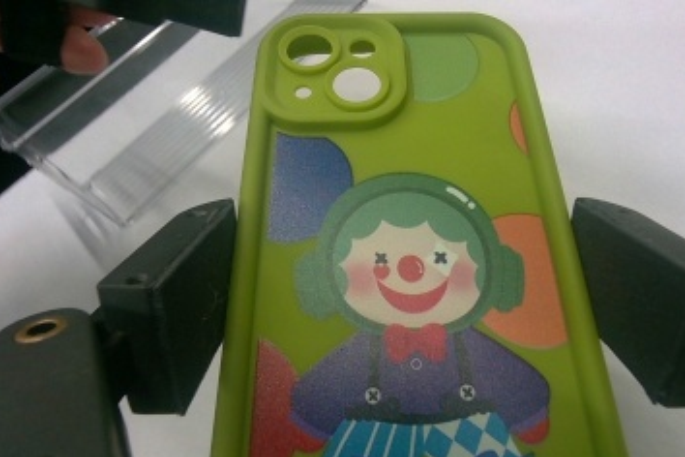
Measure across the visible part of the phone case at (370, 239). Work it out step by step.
Real size ≈ 6.7 cm
Endpoints: (238, 239), (571, 239)
Apparent size = 571 − 238 = 333 px
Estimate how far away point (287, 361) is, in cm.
7.5
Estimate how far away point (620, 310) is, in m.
0.075
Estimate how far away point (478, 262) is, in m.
0.083
